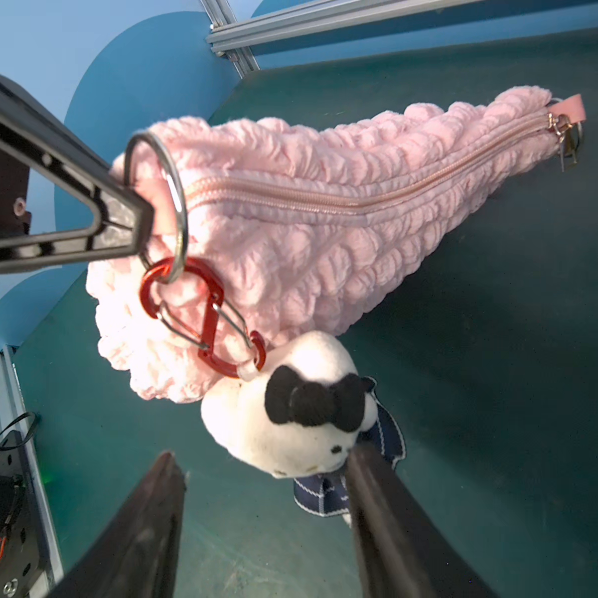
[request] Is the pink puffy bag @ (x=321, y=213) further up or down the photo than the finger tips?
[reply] up
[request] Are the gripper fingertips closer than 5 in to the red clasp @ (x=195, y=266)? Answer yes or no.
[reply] yes
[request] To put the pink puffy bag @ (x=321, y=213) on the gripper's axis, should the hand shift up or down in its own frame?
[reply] up
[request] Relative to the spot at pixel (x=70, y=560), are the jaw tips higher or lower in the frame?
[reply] higher
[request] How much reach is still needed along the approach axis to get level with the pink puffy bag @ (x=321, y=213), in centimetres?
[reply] about 8.2 cm
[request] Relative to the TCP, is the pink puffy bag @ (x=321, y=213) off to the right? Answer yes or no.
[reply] yes
